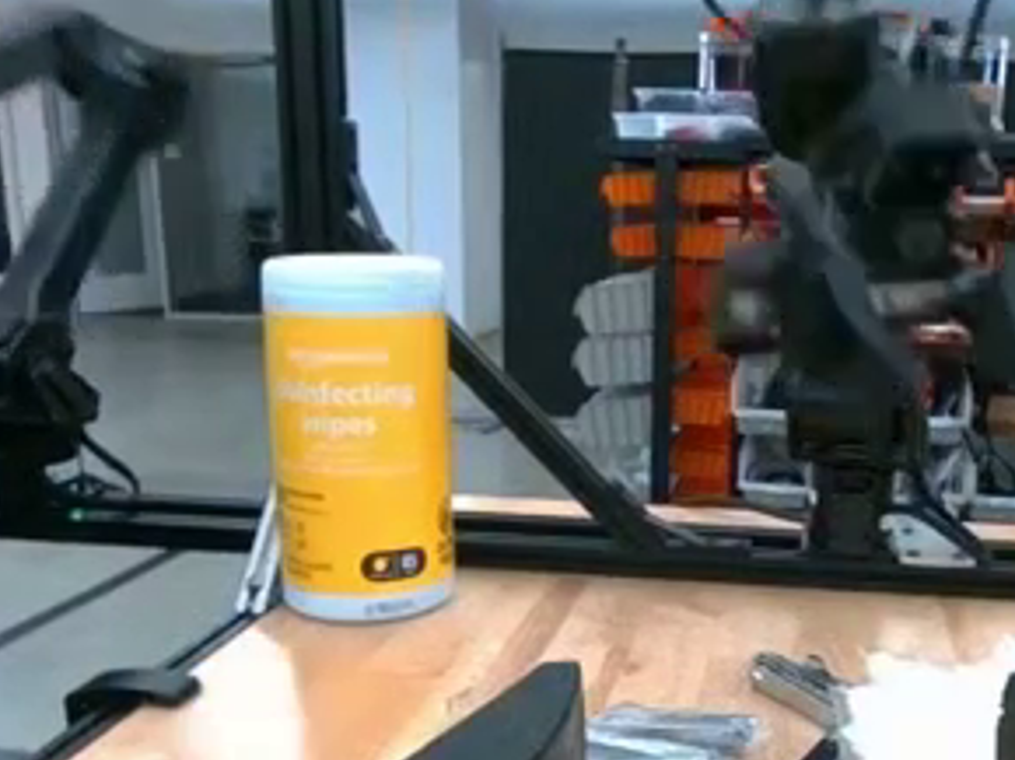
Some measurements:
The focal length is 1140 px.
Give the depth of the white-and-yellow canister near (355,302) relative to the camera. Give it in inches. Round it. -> Roughly 25 inches.
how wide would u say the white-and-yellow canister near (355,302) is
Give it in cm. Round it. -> About 11 centimeters across.
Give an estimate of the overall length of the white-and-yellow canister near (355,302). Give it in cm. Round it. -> close to 22 centimeters
